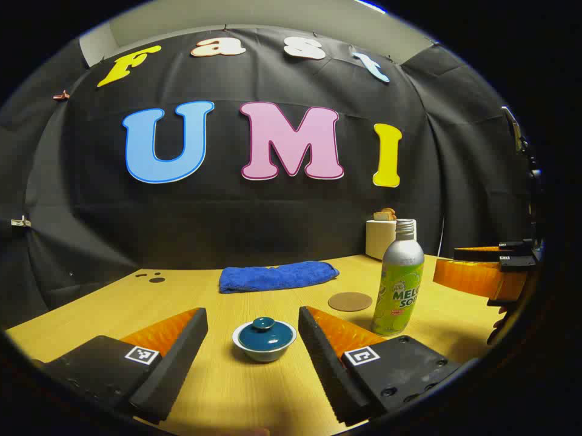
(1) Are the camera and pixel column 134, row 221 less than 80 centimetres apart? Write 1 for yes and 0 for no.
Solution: 1
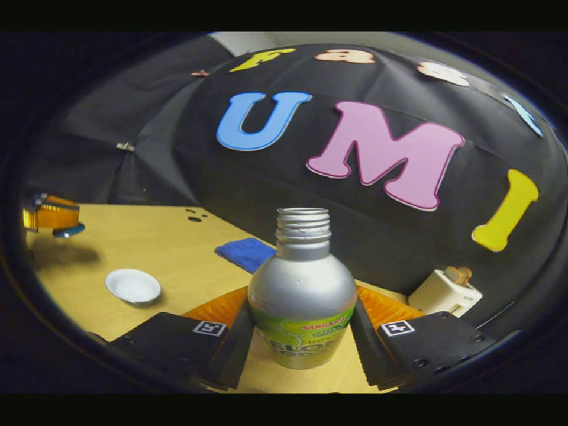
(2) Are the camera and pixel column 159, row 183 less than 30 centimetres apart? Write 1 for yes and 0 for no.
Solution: 0
